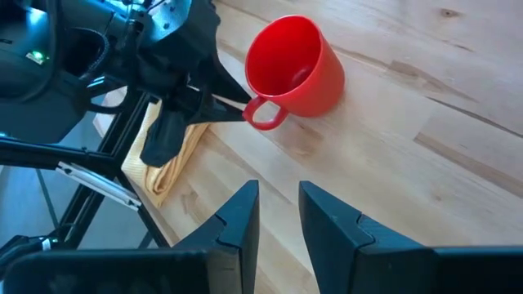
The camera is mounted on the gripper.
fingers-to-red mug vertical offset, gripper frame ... Up 1.0 inches.
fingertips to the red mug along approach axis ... 9.7 inches.
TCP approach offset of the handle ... 8.8 inches.
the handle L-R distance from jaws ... Left 0.2 inches.
